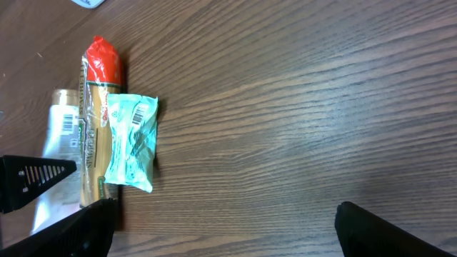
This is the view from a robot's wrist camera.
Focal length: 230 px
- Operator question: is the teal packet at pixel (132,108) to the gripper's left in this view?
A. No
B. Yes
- B
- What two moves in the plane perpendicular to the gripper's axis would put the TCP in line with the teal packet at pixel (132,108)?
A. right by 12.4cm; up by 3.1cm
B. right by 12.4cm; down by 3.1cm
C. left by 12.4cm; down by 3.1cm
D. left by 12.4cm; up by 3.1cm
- C
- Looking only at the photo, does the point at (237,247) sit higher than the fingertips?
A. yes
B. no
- B
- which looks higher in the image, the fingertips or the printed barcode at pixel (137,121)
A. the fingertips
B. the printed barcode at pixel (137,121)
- B
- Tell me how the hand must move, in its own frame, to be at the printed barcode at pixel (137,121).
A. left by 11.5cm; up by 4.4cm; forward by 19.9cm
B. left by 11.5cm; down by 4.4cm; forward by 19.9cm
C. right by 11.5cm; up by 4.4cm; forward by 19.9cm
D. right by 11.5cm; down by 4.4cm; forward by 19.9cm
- B
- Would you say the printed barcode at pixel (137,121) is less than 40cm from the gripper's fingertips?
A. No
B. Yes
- B
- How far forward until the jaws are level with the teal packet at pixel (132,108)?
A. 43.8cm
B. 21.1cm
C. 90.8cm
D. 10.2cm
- B
